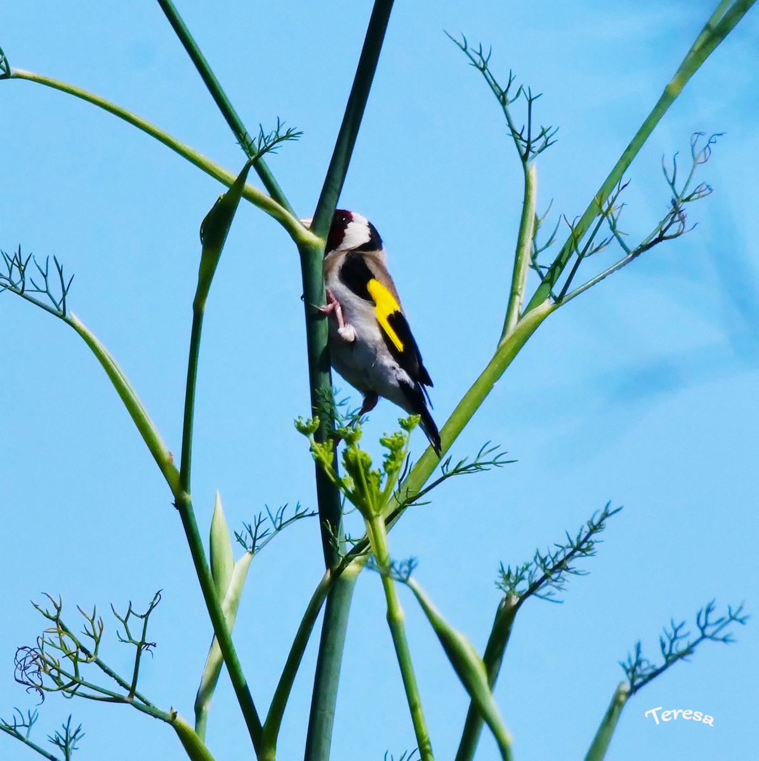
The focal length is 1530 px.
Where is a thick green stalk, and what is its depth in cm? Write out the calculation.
Pixel: (321, 378)
Edges: (316, 756), (374, 0)
Size in the image = √((374 - 316)² + (756 - 0)²) = 758 px
Actual size ≈ 33.9 cm
Distance = focal length × actual size / size in the image = 1530 × 33.9 / 758 = 68.4 cm
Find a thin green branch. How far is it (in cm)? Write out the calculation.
Pixel: (182, 151)
Edges: (15, 68), (315, 237)
Size in the image = √((315 - 15)² + (237 - 68)²) = 344 px
Actual size ≈ 15.5 cm
Distance = focal length × actual size / size in the image = 1530 × 15.5 / 344 = 68.9 cm
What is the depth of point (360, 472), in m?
0.621
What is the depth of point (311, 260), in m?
0.684
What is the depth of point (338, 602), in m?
0.667
